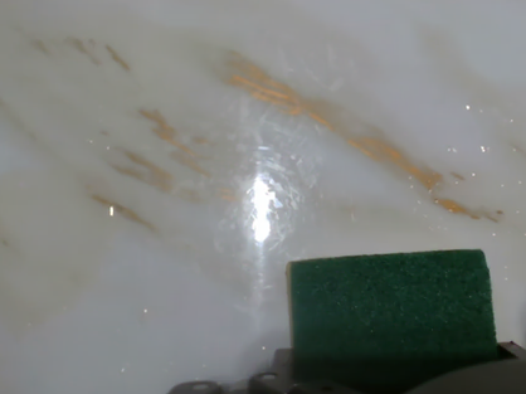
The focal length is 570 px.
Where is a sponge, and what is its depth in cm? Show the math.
Location: (391, 310)
Endpoints: (293, 332), (492, 317)
Apparent size = √((492 - 293)² + (332 - 317)²) = 200 px
Physical size ≈ 5.2 cm
Depth = focal length · physical size / apparent size = 570 · 5.2 / 200 = 14.8 cm
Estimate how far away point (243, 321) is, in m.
0.226
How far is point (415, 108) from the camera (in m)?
0.239
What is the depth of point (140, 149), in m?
0.233
